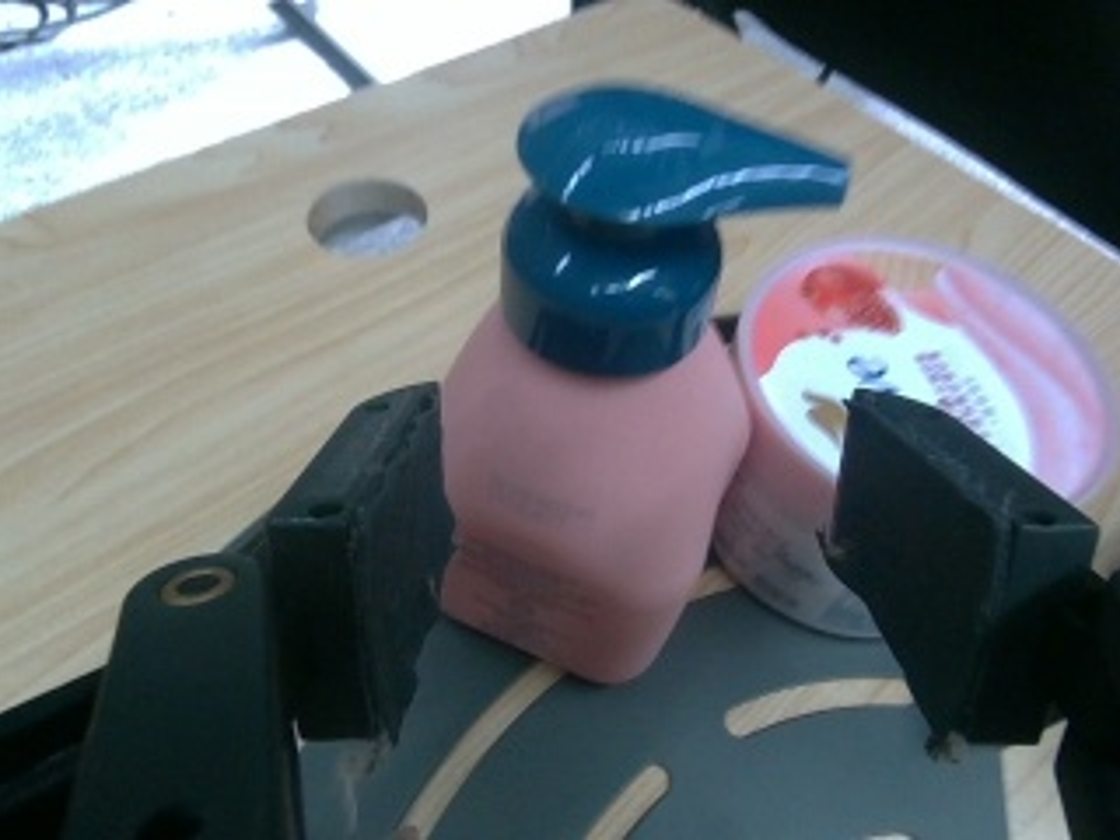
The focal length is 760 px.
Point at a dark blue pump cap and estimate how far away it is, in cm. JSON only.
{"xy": [642, 166], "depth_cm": 11.2}
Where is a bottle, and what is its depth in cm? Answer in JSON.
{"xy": [593, 393], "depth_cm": 13.4}
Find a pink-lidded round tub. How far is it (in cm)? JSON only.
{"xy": [880, 313], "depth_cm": 20.4}
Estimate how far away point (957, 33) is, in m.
1.081
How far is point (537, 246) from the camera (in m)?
0.123
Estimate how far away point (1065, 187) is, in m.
1.062
